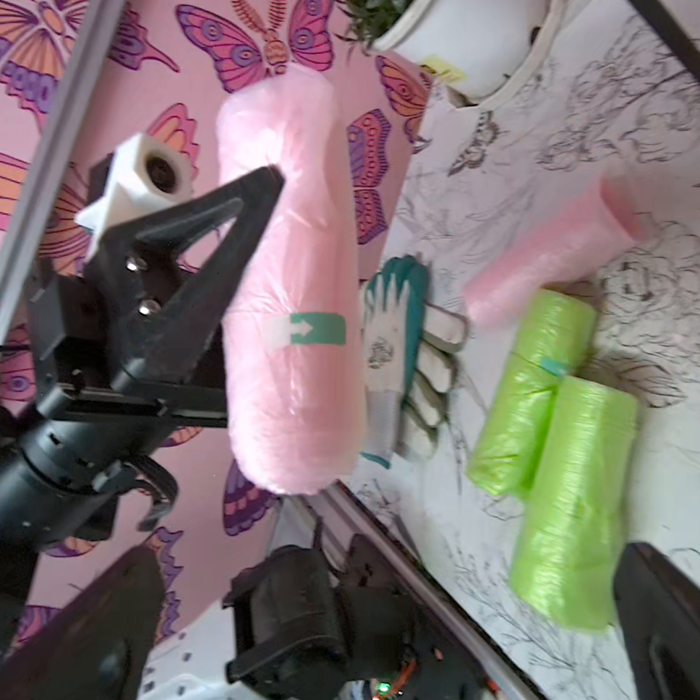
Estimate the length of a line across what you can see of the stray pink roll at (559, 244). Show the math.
True size ≈ 14.6 cm
Edges: (464, 303), (630, 202)
Size in the image = √((630 − 464)² + (303 − 202)²) = 194 px
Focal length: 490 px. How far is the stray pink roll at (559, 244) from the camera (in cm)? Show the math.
Depth = focal length × true size ÷ size in the image = 490 × 14.6 ÷ 194 = 36.9 cm
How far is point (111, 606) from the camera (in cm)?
8.2
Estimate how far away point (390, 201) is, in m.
0.75
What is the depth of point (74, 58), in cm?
51.3
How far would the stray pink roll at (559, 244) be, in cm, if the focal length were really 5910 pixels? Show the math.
Depth = focal length × true size ÷ size in the image = 5910 × 14.6 ÷ 194 = 444.8 cm
